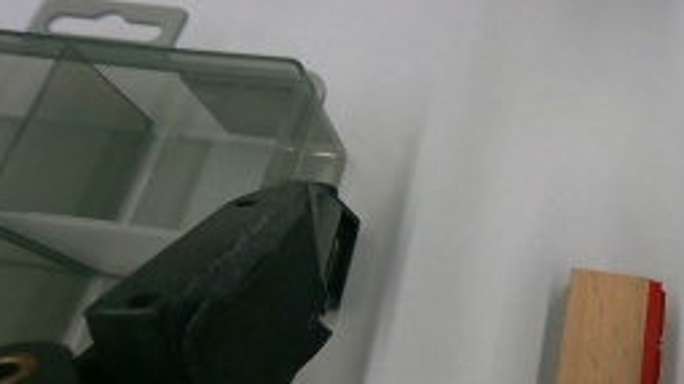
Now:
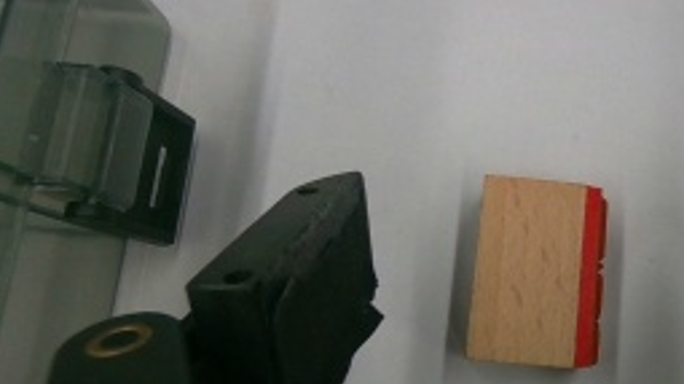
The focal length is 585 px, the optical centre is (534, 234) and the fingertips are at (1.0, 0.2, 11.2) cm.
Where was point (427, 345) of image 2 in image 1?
out of view
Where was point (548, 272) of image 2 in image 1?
[618, 344]
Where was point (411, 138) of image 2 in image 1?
[514, 239]
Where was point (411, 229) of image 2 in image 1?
[511, 312]
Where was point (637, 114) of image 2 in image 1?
out of view
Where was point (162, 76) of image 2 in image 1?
[338, 188]
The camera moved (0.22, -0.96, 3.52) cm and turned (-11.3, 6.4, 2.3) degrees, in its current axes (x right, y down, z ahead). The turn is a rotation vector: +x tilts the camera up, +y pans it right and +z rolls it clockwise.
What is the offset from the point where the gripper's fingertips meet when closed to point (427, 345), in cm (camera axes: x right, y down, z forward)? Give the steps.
Same point in image 1: out of view, so can't triangulate
Depth by eye ~ 12.0 cm
Right of the camera = (x - centre x) * depth / focal length = (427 - 534) * 12.0 / 585 = -2.2 cm
Down from the camera = (y - centre y) * depth / focal length = (345 - 234) * 12.0 / 585 = 2.3 cm
From the fingertips = (right, down, depth) - fingertips = (-2.2, 2.3, 12.0) - (1.0, 0.2, 11.2) = (-3.2, 2.1, 0.8) cm
Would closing now pinch that exact spot? no
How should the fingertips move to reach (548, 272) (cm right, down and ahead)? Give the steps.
Same point in image 1: (618, 344)
Lens distortion: small
Without the rotation = (618, 344) rotated by (11.3, -6.4, -2.3) degrees = (553, 225)
Disparity in y = 225 - 272 = -47 px
Pixels from centre = 225 - 234 = -9 px
Depth = (focal length * move down - pixels from centre * move ahead) / disparity = (585 * (-0.96) - (-9) * 3.52) / (-47) = (-561.6 - (-31.68)) / (-47) = -529.92 / (-47) = 11.3 cm
Right of the camera = (x - centre x) * depth / focal length = (548 - 534) * 11.3 / 585 = 0.3 cm
Down from the camera = (y - centre y) * depth / focal length = (272 - 234) * 11.3 / 585 = 0.7 cm
From the fingertips = (right, down, depth) - fingertips = (0.3, 0.7, 11.3) - (1.0, 0.2, 11.2) = (-0.7, 0.5, 0.1) cm
Would closing now pinch that exact spot? yes
